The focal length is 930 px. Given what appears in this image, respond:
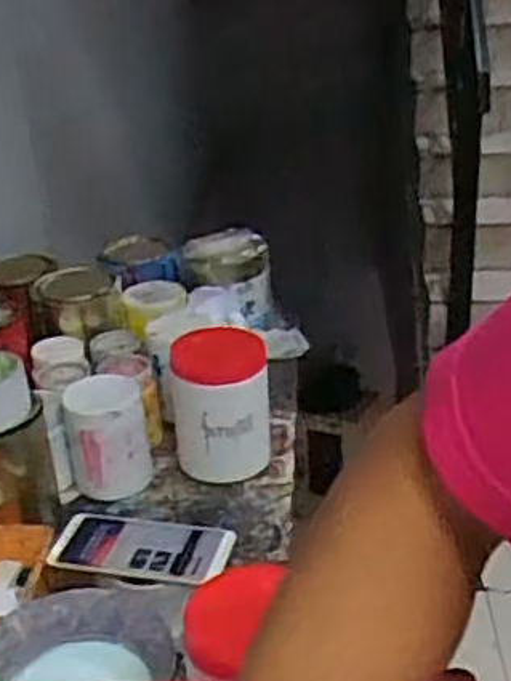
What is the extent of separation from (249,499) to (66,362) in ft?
0.91

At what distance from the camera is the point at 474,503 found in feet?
1.15

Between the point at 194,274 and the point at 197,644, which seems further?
the point at 194,274

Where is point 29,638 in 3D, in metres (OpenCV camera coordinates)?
(-0.183, 0.241, 0.740)

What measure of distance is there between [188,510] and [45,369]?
24.5cm

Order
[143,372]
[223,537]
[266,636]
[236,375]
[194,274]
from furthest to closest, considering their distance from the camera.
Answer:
[194,274] → [143,372] → [236,375] → [223,537] → [266,636]

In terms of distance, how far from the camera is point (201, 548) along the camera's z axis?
0.81 m

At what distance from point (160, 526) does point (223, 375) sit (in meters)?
0.18

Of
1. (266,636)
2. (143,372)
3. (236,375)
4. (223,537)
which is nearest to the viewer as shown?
(266,636)

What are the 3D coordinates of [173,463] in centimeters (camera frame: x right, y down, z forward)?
(-9.3, 14.1, 105.6)

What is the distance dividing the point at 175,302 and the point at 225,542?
45.1 cm

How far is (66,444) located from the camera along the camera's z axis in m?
0.97

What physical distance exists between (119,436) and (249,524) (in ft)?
0.54

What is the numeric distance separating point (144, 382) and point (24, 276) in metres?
0.26

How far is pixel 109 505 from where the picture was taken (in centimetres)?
99.9

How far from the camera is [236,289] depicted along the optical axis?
1226 millimetres

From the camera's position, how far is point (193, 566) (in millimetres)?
796

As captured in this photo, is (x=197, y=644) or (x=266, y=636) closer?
(x=266, y=636)

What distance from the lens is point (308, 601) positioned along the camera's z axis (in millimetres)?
368

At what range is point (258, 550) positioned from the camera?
907 millimetres

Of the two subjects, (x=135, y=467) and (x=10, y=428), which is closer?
(x=10, y=428)

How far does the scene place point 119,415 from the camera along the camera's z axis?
960 mm

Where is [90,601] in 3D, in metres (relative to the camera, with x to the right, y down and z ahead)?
(-0.136, 0.215, 0.755)
